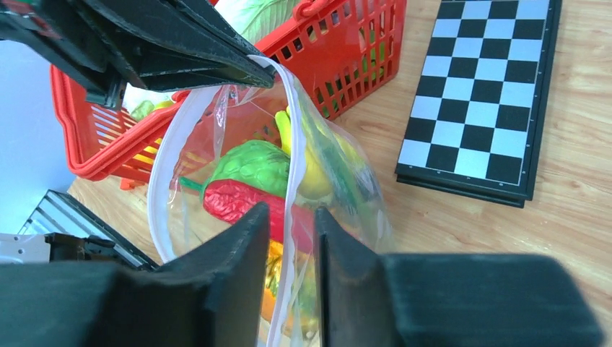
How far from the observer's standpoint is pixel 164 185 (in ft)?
0.68

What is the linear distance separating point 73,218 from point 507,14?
0.87m

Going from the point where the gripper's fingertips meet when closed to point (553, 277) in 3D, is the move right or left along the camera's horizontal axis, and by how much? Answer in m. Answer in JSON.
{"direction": "right", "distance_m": 0.034}

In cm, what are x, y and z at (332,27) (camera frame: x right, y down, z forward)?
(3.3, -16.0, 34.1)

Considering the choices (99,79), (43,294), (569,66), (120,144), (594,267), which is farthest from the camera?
(569,66)

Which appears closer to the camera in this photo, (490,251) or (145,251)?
(490,251)

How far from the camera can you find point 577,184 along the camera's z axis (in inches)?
14.74

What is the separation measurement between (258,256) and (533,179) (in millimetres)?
376

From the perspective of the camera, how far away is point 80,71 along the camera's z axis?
0.14m

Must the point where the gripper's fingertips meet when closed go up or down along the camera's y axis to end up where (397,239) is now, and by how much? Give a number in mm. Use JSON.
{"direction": "down", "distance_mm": 74}

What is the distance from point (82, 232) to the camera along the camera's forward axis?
2.032 feet

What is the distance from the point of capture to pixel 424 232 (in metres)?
0.41

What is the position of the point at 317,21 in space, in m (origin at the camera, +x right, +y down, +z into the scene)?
(0.015, -0.151, 0.309)

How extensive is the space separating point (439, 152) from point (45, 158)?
797mm

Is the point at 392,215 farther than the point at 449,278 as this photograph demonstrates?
Yes

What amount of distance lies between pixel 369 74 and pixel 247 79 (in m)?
0.31

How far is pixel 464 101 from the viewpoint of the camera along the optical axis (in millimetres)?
420

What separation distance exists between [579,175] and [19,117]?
3.106ft

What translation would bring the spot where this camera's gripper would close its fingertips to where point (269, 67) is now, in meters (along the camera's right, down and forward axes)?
(-0.015, -0.083, 0.043)

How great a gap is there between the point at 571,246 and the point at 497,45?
27.9cm

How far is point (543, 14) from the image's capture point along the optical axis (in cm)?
42.8

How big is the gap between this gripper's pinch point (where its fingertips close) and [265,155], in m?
0.08

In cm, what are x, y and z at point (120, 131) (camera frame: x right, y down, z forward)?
(-25.3, -5.6, 42.6)

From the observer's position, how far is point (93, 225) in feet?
2.02

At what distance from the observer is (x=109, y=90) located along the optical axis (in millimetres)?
172

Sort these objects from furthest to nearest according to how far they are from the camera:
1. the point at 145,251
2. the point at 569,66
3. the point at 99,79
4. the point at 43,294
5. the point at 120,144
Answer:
the point at 145,251, the point at 569,66, the point at 120,144, the point at 99,79, the point at 43,294
